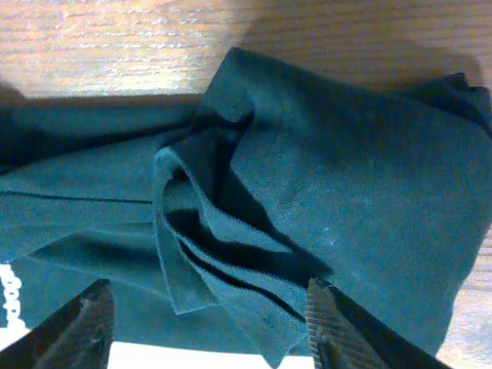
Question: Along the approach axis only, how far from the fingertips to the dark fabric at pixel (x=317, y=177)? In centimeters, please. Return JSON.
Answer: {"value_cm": 5.8}

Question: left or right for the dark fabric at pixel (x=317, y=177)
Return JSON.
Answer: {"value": "right"}

